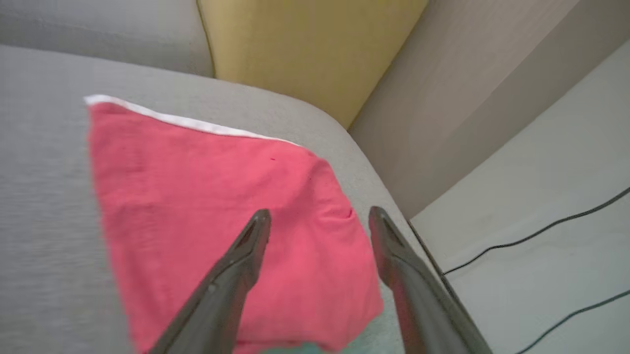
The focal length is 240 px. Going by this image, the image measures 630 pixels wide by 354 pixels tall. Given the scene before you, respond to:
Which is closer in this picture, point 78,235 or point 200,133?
point 78,235

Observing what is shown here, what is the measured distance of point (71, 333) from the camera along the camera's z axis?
0.107 meters

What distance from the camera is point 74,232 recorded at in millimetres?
133

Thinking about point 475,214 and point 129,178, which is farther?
point 475,214

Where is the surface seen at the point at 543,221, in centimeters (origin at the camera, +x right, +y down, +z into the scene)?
(49.6, 5.4, 51.4)

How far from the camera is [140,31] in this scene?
1.201 ft

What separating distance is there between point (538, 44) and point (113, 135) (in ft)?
1.800

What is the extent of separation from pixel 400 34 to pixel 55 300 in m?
0.545

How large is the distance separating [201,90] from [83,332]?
0.257 metres

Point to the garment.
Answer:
(206, 196)

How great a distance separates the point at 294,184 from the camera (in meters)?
0.227

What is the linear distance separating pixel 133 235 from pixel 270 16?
0.355m

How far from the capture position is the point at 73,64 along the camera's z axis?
222 millimetres

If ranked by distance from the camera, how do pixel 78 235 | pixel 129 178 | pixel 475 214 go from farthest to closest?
pixel 475 214
pixel 129 178
pixel 78 235

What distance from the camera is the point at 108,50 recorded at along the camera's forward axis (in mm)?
340

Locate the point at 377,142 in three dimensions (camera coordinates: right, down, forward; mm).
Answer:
(153, -134, 597)

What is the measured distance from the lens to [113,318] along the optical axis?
0.118 m

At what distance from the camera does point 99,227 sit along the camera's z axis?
0.459ft
